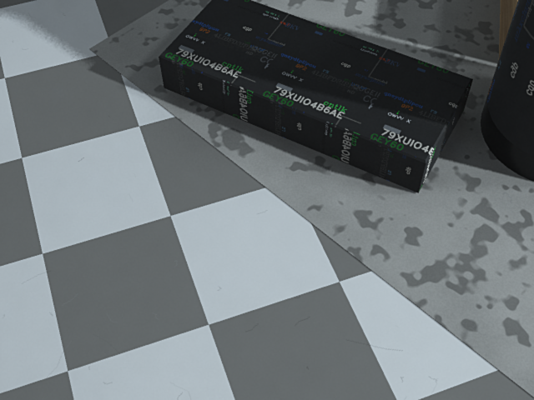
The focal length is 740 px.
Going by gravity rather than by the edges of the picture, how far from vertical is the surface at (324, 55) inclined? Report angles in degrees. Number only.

90

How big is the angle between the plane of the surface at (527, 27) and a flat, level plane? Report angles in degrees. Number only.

90

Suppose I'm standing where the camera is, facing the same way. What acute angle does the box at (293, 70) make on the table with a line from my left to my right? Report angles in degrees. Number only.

29

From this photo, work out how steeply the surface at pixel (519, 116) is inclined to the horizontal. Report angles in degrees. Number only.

90

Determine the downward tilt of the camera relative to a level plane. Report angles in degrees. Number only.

54

